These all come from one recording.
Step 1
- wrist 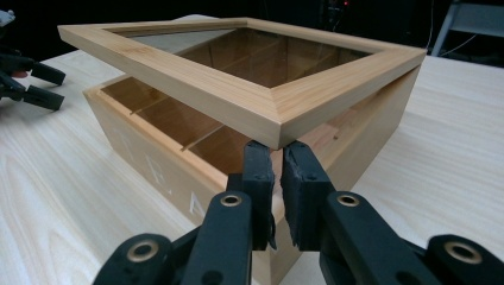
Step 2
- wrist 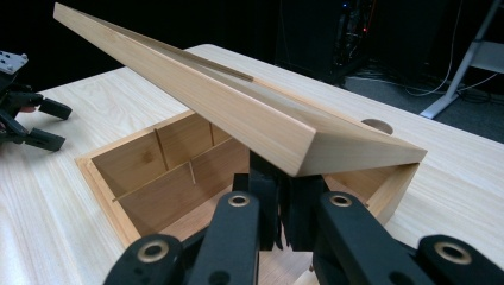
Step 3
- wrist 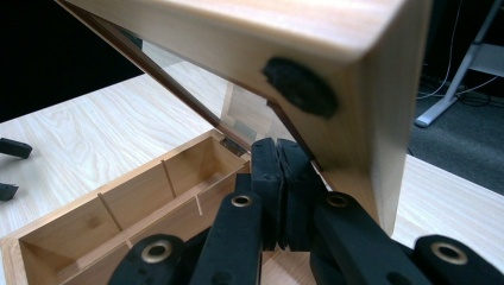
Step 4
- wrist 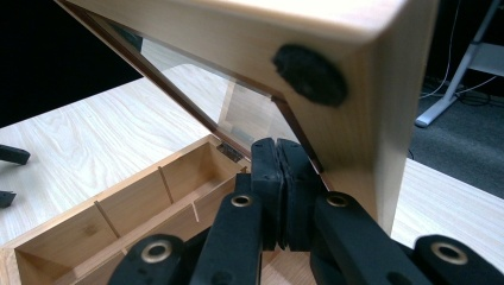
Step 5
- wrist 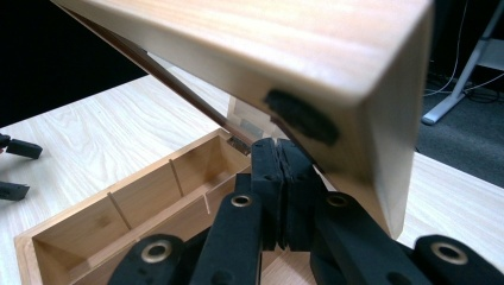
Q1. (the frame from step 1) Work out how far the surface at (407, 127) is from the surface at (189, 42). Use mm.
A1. roughly 263 millimetres

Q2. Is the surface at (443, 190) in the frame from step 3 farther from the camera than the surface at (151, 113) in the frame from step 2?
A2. no

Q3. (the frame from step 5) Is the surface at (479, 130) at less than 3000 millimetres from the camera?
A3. yes

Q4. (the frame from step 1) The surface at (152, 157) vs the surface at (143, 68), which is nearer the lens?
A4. the surface at (143, 68)

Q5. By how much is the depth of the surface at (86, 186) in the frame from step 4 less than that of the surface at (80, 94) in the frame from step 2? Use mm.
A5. 146 millimetres

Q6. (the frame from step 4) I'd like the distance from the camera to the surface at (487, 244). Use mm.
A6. roughly 283 millimetres

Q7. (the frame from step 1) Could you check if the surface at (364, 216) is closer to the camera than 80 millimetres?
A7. yes

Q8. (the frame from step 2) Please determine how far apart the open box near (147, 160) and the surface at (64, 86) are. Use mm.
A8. roughly 407 millimetres

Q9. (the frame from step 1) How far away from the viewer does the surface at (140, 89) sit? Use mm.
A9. roughly 276 millimetres

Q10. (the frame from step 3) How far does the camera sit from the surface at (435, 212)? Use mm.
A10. roughly 315 millimetres

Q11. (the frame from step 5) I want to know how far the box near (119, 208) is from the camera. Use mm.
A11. roughly 274 millimetres

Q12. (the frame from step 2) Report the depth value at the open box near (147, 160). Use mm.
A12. roughly 293 millimetres

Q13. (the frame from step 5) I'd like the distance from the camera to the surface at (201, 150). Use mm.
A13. roughly 316 millimetres

